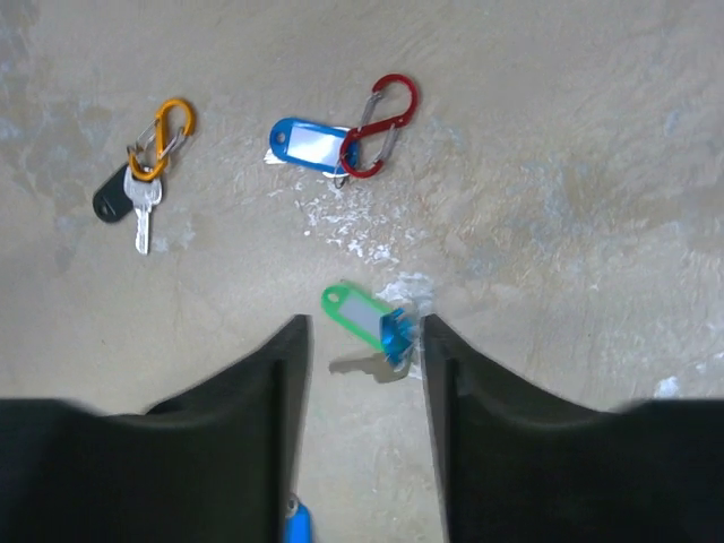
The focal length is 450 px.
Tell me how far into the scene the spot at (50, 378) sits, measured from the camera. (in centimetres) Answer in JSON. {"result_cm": 32.3}
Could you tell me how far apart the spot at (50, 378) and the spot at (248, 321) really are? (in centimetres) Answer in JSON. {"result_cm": 18.3}
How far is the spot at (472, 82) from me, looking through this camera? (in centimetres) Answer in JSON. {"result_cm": 19.8}
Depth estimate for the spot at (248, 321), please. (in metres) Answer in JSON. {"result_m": 0.259}
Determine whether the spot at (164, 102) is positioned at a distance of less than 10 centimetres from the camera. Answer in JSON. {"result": false}
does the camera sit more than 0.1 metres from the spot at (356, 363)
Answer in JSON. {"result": true}
